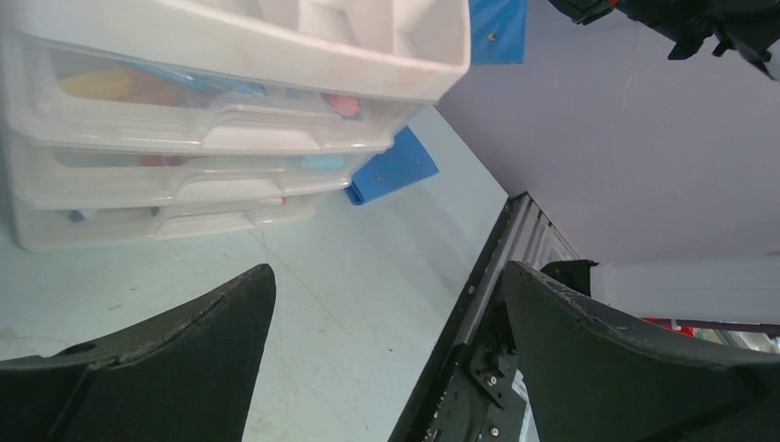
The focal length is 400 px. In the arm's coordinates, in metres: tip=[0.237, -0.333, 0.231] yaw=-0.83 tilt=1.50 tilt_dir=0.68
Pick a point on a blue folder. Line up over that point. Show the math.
Blue folder: at (402, 166)
Going straight down, the gripper lands at: (214, 380)
Offset right in the picture ~ 0.166 m
Offset up in the picture ~ 0.284 m
Picture right, in the arm's axes = (cos(yaw), sin(yaw)) = (cos(-0.83), sin(-0.83)) = (0.675, -0.738)
Picture up, in the arm's axes = (-sin(yaw), cos(yaw)) = (0.738, 0.675)
Move = offset right * picture right + offset up * picture up = 0.166 * (0.675, -0.738) + 0.284 * (0.738, 0.675) = (0.322, 0.069) m
New position = tip + move = (0.237, -0.333) + (0.322, 0.069) = (0.559, -0.264) m
Length of the move = sqrt(0.322**2 + 0.069**2) = 0.329 m
Lined up already (within 0.02 m)? 0.329 >= 0.02, so no
